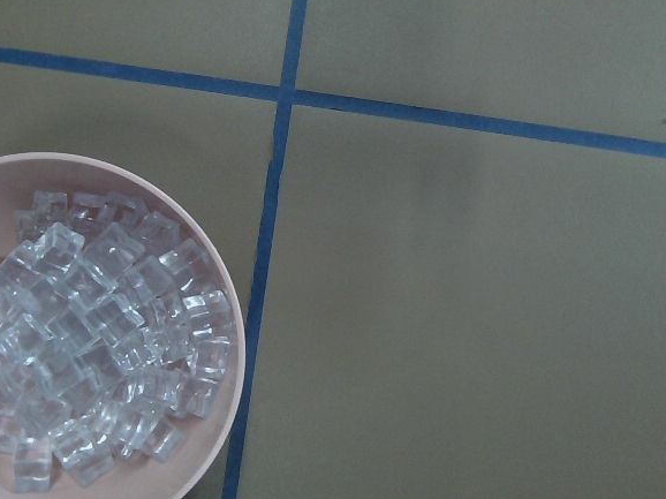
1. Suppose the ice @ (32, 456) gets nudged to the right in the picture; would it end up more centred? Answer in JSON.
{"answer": "yes"}
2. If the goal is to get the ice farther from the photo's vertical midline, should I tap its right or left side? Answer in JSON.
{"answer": "right"}
